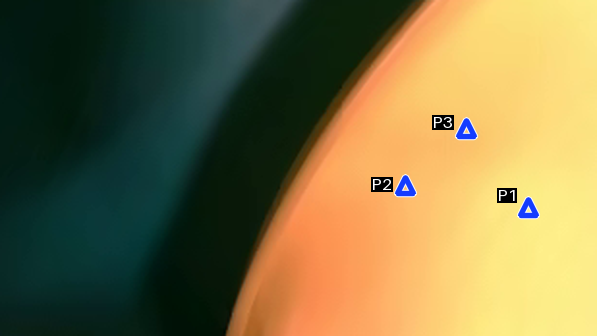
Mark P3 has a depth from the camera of 91 millimetres.
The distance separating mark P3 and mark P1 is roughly 17 millimetres.
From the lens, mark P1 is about 98 millimetres away.
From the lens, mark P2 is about 91 millimetres away.
